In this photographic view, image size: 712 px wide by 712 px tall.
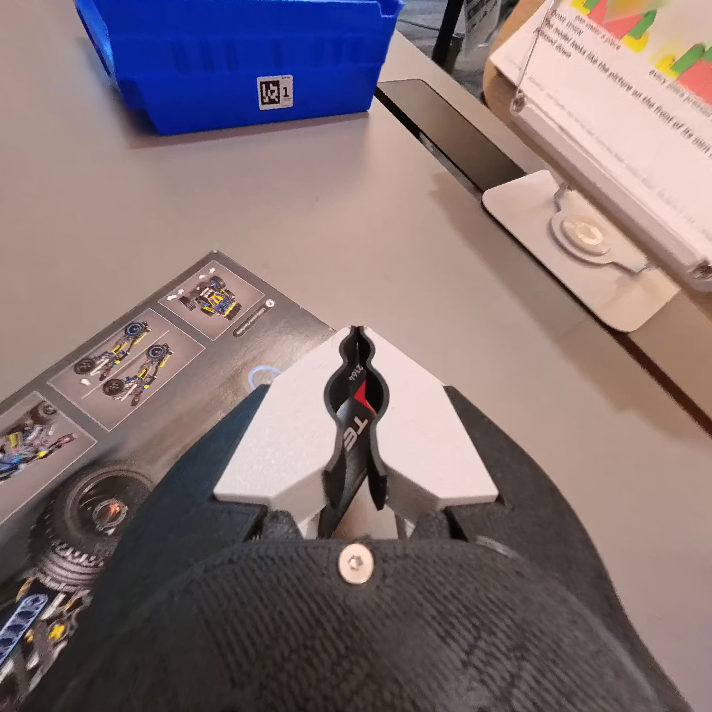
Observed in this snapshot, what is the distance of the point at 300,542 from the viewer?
5.2 cm

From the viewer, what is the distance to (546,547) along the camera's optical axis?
5.6 centimetres

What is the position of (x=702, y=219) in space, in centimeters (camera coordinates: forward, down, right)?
(19.9, -9.1, 23.2)

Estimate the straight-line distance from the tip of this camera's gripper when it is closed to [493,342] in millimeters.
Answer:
172

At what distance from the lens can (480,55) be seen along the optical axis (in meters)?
2.49

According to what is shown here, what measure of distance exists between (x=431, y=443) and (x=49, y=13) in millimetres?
663

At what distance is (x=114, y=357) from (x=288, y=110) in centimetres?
36.2

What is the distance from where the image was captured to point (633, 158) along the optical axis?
0.22 meters

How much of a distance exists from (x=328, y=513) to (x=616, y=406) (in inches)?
11.13

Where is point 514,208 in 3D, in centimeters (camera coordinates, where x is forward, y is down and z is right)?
(36.1, -17.8, 19.2)

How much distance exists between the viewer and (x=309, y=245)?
282 millimetres

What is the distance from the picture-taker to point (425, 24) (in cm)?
257.3

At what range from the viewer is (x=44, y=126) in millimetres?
285

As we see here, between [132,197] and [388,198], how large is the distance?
0.810ft

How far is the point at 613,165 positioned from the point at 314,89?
12.45 inches

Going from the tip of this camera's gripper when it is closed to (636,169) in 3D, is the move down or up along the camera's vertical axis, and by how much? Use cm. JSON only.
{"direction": "up", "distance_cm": 12.1}

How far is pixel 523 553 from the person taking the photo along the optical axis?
0.06 metres

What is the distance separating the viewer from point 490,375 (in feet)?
0.84

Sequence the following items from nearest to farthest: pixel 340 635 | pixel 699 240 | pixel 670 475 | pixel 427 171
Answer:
pixel 340 635 < pixel 699 240 < pixel 670 475 < pixel 427 171

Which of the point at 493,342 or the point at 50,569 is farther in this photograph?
the point at 493,342

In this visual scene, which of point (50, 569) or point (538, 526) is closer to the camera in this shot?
point (538, 526)

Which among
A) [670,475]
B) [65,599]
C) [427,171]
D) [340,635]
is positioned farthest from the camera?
[427,171]

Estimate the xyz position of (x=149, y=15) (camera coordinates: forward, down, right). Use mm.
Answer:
(234, -266, -161)

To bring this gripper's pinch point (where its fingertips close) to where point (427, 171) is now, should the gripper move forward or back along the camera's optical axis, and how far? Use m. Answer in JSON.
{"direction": "forward", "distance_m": 0.217}

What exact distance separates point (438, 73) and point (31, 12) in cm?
54.9

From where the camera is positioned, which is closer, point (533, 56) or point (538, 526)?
point (538, 526)

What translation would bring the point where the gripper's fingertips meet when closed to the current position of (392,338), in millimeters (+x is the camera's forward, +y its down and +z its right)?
(101, -1, 31)
